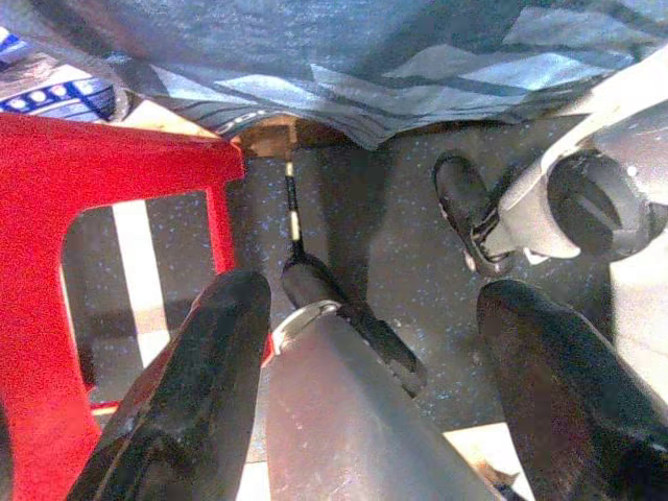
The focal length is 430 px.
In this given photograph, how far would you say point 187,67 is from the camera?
31.0cm

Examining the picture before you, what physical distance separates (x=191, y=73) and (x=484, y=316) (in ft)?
0.998

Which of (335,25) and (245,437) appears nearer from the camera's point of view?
(245,437)

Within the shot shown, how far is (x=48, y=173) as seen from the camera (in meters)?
0.261

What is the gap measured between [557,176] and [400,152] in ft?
1.152

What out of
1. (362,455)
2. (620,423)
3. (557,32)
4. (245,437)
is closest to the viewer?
(620,423)

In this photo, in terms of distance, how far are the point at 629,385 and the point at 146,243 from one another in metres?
0.659

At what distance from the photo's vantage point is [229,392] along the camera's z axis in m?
0.065

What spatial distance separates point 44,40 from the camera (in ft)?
0.947

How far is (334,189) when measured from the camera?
0.654m

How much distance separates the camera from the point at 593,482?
0.060 m

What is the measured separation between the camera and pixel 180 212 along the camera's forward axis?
62.6cm

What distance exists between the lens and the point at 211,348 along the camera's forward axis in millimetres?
66

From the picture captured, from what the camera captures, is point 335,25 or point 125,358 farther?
point 125,358

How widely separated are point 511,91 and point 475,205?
10.41 inches

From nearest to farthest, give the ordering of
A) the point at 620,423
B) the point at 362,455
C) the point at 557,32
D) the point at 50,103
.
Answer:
the point at 620,423 → the point at 362,455 → the point at 557,32 → the point at 50,103

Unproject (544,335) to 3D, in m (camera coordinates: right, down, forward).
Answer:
(0.036, 0.015, 0.073)

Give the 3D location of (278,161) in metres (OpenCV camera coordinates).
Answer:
(-0.088, -0.132, 0.645)

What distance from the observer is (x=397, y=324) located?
69.0 centimetres

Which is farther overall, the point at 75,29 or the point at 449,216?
the point at 449,216

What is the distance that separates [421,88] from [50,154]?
26.8cm

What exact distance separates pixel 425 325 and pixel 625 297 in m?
0.342

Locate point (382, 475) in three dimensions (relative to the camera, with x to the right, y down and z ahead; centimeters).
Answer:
(1.4, 7.0, 13.1)
